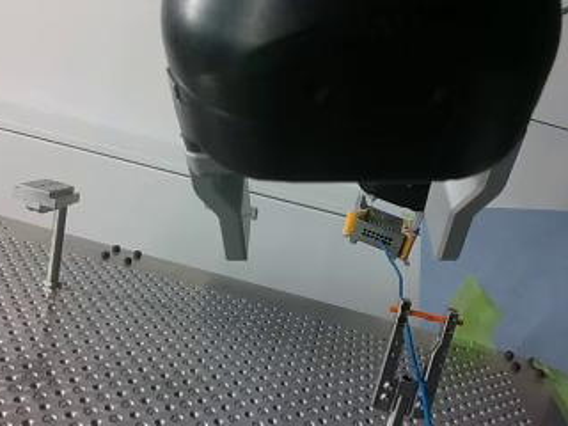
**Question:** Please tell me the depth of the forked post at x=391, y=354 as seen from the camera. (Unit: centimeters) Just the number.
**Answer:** 28.2

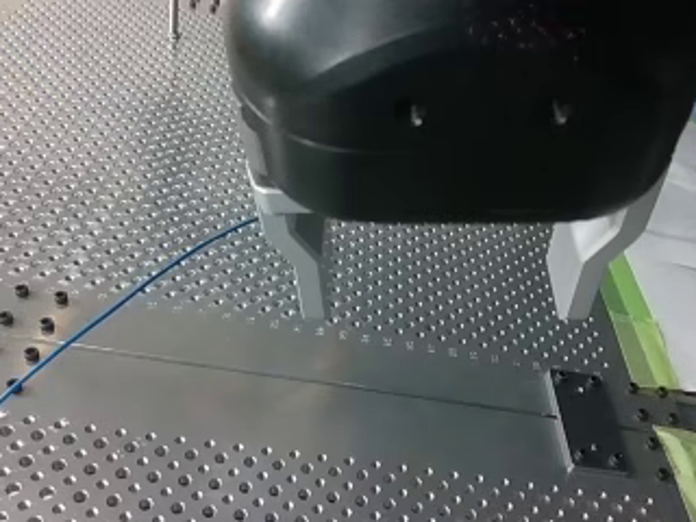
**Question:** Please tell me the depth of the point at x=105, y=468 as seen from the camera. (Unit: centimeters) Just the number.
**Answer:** 44.3

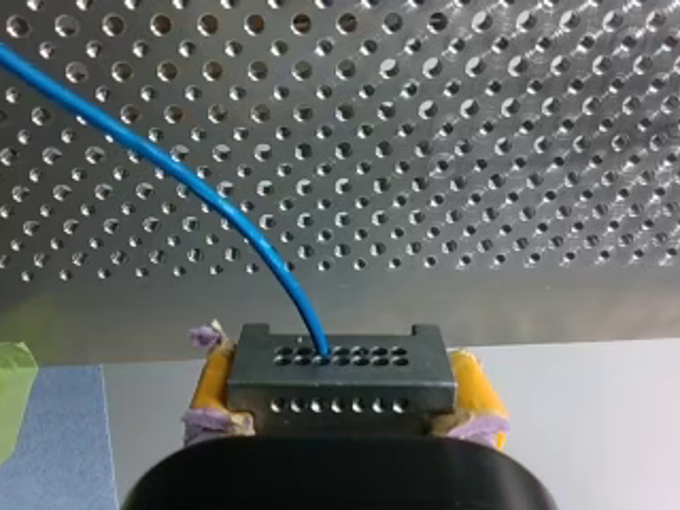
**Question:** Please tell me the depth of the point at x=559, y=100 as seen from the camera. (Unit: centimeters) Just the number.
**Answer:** 31.4

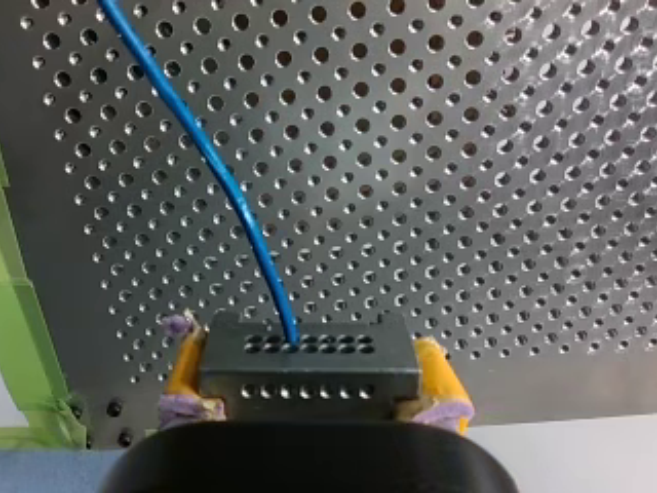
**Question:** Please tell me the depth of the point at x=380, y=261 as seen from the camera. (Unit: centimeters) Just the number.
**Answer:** 39.8

